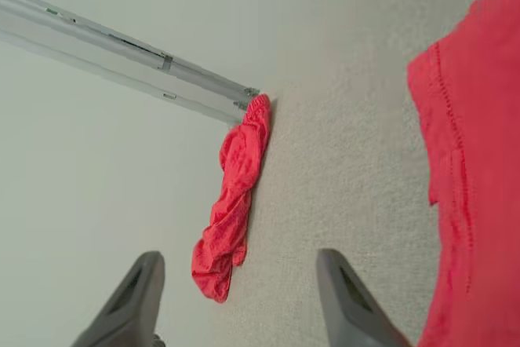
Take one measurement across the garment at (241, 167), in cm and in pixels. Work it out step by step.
True size ≈ 27.7 cm
Edges: (207, 296), (262, 94)
Size in the image = √((262 − 207)² + (296 − 94)²) = 209 px
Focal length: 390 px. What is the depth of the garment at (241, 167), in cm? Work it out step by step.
Distance from the camera = focal length × true size ÷ size in the image = 390 × 27.7 ÷ 209 = 51.7 cm
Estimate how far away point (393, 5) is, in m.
0.306
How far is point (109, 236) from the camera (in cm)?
109.7
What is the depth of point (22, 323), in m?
1.009
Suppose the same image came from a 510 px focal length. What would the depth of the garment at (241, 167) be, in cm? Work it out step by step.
Distance from the camera = focal length × true size ÷ size in the image = 510 × 27.7 ÷ 209 = 67.6 cm
